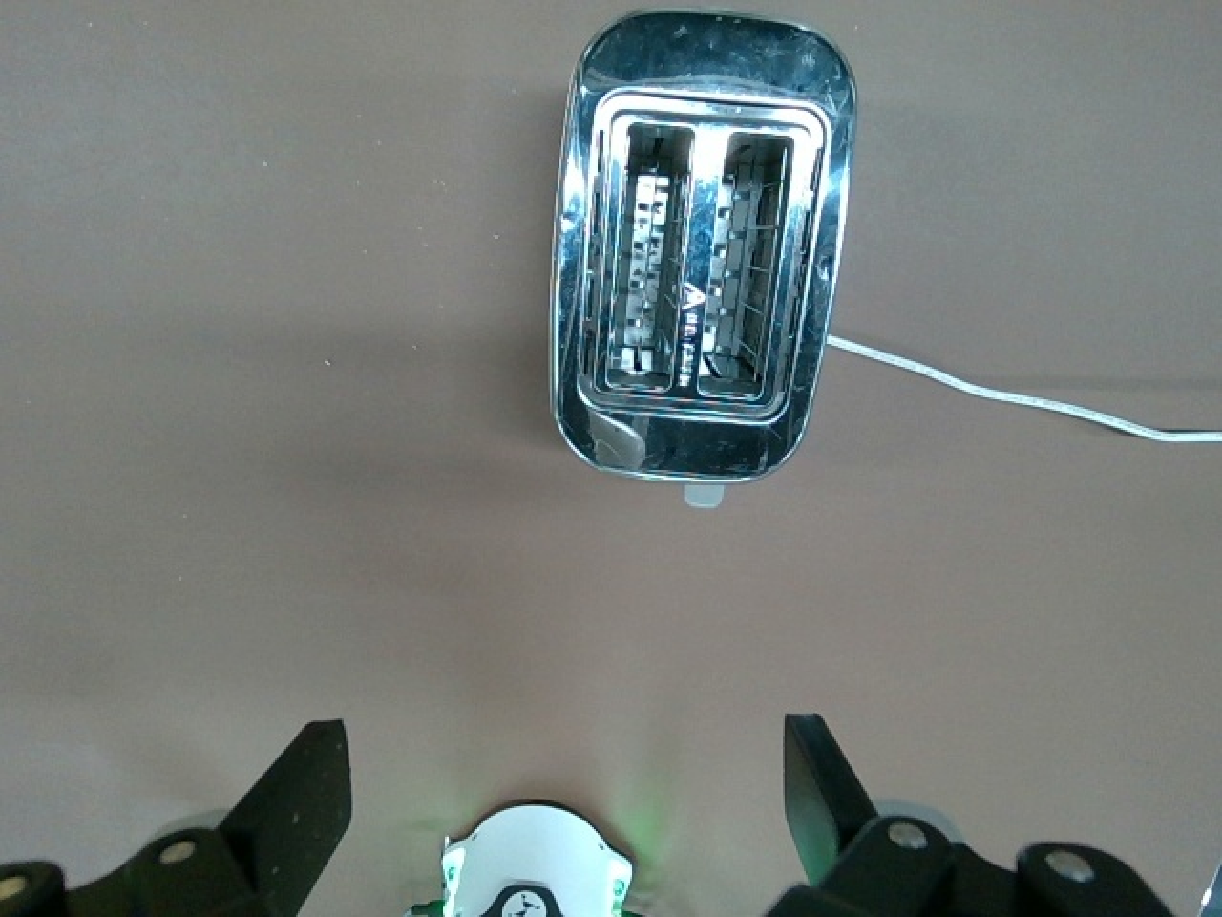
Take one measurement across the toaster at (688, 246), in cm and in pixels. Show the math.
True size: about 15.4 cm
Endpoints: (554, 232), (839, 262)
Size in pixels = sqrt((839 - 554)^2 + (262 - 232)^2) = 287 px
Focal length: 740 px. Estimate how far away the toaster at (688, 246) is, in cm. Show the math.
Distance = focal length * true size / size in pixels = 740 * 15.4 / 287 = 39.7 cm
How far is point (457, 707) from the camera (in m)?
0.693
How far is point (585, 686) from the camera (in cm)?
68.3
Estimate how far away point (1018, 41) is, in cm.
52.0
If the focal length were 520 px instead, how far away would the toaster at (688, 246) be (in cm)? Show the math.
Distance = focal length * true size / size in pixels = 520 * 15.4 / 287 = 27.9 cm
